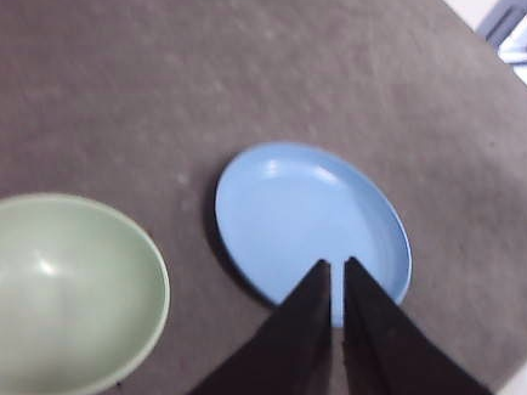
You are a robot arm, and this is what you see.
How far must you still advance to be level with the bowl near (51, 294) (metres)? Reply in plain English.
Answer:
The approach depth from the fingertips to the bowl is about 0.214 m.
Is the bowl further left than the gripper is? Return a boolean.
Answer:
True
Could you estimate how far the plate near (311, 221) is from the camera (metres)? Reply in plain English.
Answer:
Seen from the camera, the plate lies at a depth of 0.537 m.
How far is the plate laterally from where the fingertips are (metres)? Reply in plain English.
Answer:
The sideways correction needed to align the end effector with the plate is 0.027 m to the left.
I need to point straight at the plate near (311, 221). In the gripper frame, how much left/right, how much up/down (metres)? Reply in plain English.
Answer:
The alignment correction needed for the plate near (311, 221) in gripper coordinates is 0.027 m to the left and 0.189 m down.
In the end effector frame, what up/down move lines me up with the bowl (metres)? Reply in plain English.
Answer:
For the arm to point straight at the bowl, its up/down shift in the gripper's own frame is 0.159 m down.
